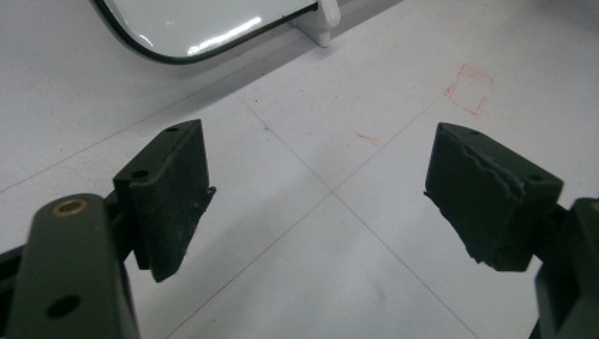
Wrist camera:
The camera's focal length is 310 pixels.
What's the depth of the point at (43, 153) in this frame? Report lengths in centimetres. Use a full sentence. The point at (43, 153) is at a depth of 14.3 centimetres.
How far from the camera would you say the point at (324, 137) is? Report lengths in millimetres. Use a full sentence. From the lens, the point at (324, 137) is about 173 millimetres away.
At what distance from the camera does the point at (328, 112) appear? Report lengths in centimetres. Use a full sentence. The range from the camera to the point at (328, 112) is 18.3 centimetres.
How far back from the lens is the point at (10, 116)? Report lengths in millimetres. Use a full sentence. The distance between the lens and the point at (10, 116) is 149 millimetres.
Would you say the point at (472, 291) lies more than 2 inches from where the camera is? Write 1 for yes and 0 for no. 1
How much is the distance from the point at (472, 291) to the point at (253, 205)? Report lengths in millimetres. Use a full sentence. The distance from the point at (472, 291) to the point at (253, 205) is 112 millimetres.
